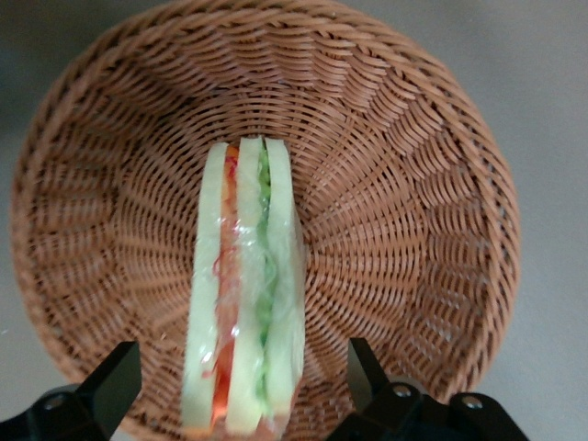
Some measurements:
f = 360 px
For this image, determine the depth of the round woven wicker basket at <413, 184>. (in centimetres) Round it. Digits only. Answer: 23
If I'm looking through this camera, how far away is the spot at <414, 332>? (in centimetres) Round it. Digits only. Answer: 24
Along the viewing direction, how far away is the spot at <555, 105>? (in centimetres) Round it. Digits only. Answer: 22
